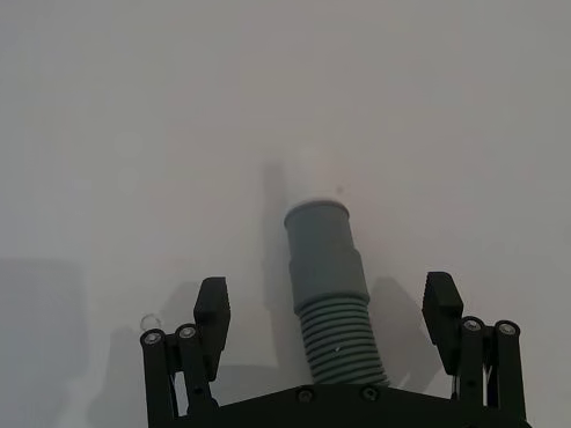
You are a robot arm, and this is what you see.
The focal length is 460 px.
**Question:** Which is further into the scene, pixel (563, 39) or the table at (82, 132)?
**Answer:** pixel (563, 39)

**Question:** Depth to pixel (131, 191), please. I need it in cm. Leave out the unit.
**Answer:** 19.5

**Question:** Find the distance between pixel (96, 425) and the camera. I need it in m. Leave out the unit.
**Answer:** 0.158

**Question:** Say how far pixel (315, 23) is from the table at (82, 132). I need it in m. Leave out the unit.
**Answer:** 0.128

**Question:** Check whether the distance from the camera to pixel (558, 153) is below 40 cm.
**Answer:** Yes.

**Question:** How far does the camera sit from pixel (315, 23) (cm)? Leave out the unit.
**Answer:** 24.4

